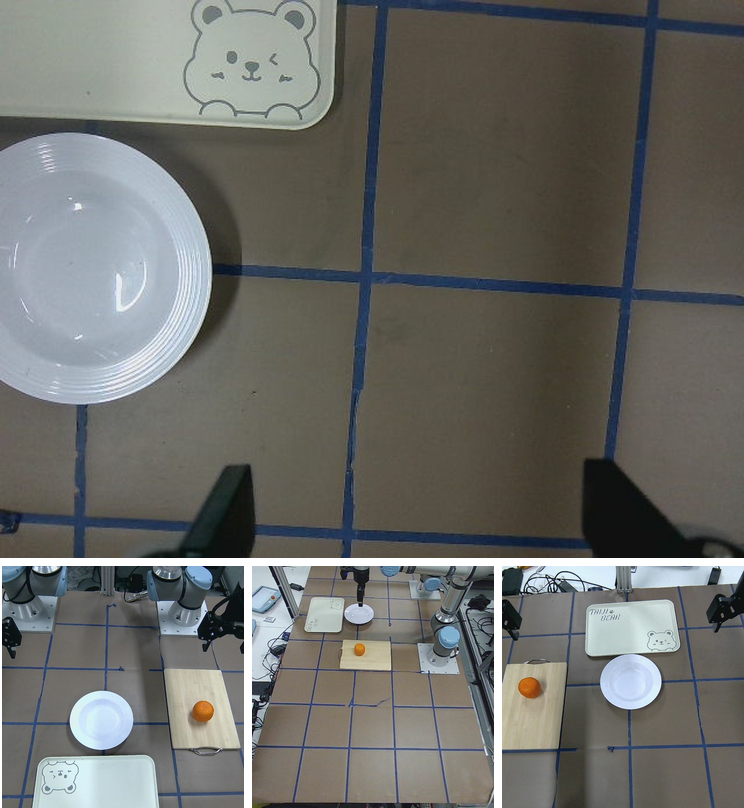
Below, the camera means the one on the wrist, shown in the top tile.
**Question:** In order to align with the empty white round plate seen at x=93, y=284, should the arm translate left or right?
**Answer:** Left.

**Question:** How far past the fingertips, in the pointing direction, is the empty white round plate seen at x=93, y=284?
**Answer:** Approximately 0.315 metres.

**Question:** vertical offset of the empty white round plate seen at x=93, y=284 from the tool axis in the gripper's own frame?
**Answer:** 0.025 metres up.

